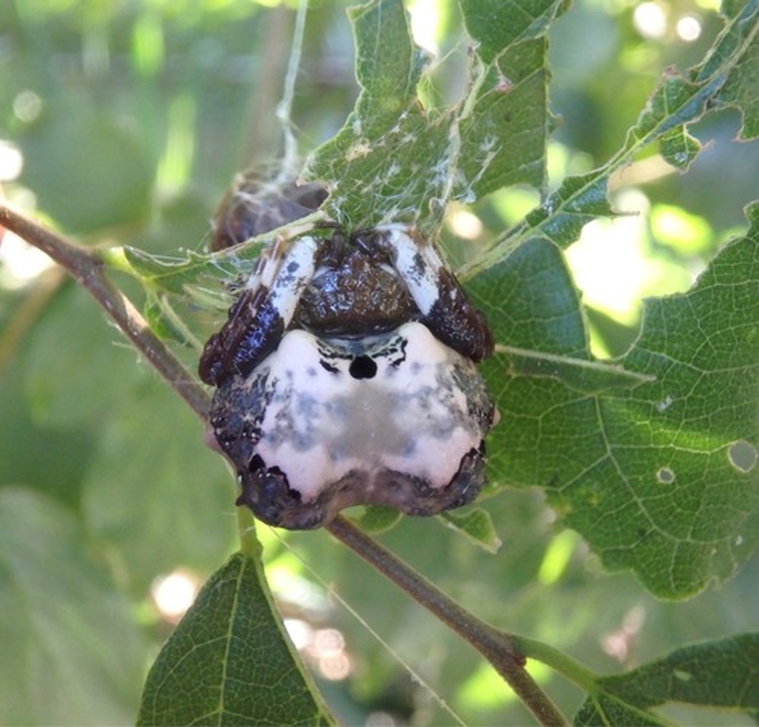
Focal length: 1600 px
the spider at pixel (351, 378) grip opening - 0.012 metres
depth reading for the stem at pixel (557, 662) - 0.072 metres
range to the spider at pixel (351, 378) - 0.065 metres
